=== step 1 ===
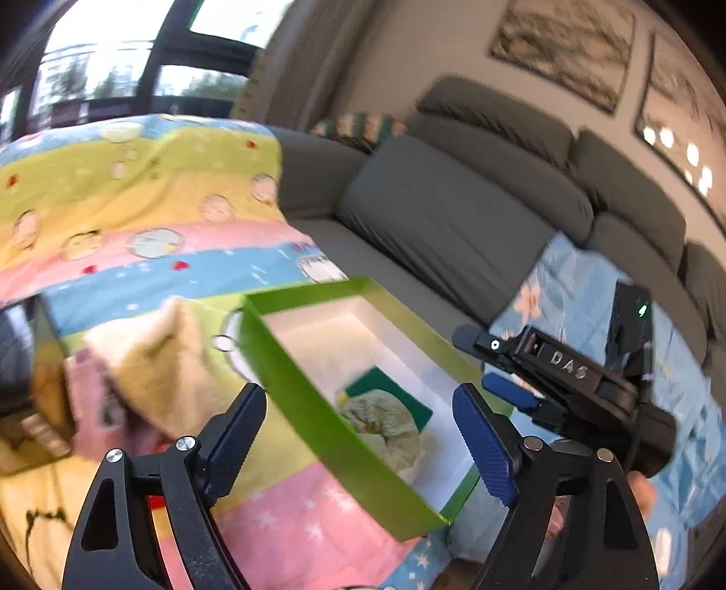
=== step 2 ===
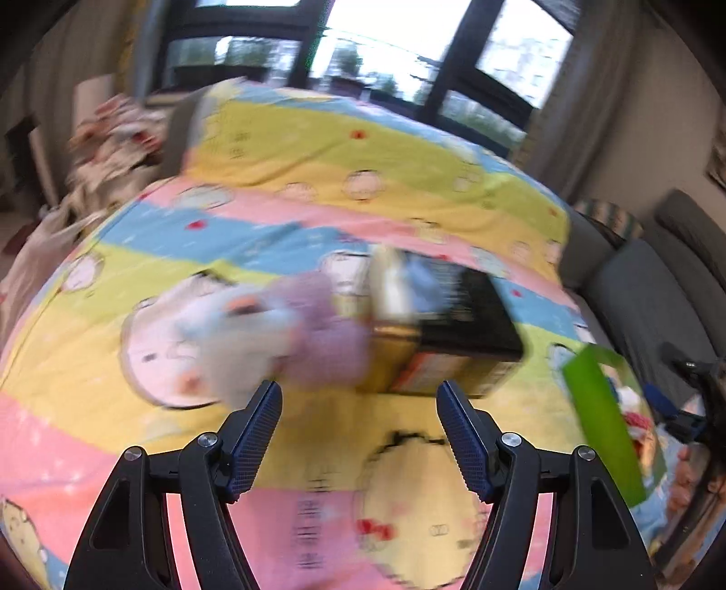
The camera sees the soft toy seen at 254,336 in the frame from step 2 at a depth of 17 cm.
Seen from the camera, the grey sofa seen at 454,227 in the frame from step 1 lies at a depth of 65 cm.
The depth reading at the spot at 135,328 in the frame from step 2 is 21 cm.
